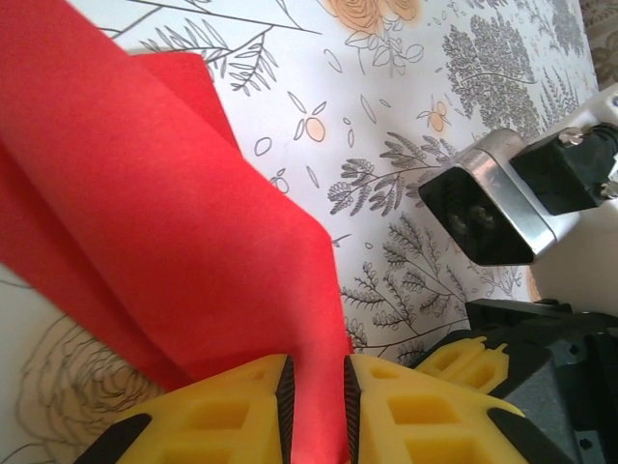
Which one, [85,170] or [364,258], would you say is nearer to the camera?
[85,170]

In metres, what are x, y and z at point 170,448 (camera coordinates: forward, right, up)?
(0.056, -0.021, -0.032)

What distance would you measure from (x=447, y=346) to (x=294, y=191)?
0.270 feet

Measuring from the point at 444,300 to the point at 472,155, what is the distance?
3.25 inches

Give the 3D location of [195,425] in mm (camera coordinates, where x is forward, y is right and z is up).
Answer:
(64, -20, -33)

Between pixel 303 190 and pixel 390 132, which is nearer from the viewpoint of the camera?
pixel 303 190

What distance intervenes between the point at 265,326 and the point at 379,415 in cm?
4.2

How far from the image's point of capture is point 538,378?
0.097 meters

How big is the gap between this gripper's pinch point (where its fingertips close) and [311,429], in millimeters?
26

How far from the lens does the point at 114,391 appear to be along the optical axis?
0.085m

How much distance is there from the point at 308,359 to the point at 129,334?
0.151 feet

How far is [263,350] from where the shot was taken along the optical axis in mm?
97

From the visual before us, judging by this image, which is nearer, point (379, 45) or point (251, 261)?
point (251, 261)

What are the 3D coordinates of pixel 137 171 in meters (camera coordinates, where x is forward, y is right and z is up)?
(0.083, -0.039, 0.014)

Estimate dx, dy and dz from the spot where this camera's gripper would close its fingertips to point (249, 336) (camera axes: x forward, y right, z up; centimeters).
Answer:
(0.1, -1.8, 0.8)

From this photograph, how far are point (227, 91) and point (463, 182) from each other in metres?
0.080

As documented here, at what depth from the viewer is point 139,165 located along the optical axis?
8.3 centimetres

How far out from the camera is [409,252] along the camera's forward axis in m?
0.165

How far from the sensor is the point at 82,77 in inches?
3.10

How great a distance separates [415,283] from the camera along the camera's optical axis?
0.541ft

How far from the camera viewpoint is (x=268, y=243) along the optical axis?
9.6cm

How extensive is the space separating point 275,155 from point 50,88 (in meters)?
0.064

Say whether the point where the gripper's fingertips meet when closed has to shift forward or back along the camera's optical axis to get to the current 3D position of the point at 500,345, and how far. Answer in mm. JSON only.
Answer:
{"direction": "forward", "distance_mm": 27}

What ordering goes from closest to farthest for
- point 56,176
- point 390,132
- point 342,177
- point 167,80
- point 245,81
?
point 56,176 → point 167,80 → point 245,81 → point 342,177 → point 390,132

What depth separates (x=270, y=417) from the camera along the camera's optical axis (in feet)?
0.203

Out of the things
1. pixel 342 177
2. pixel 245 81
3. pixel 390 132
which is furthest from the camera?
pixel 390 132

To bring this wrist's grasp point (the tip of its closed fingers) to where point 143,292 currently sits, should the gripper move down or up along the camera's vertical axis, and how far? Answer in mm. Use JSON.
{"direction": "up", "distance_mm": 21}
